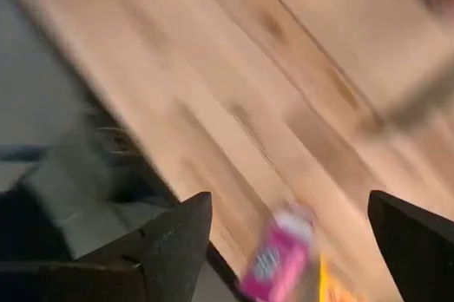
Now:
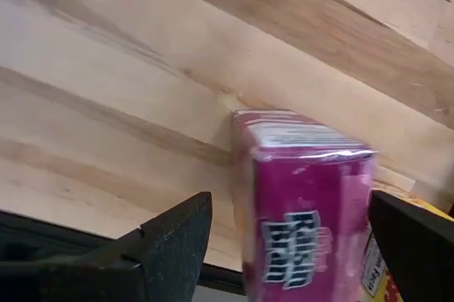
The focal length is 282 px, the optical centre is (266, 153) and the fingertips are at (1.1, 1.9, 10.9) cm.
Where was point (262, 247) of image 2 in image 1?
[255, 254]
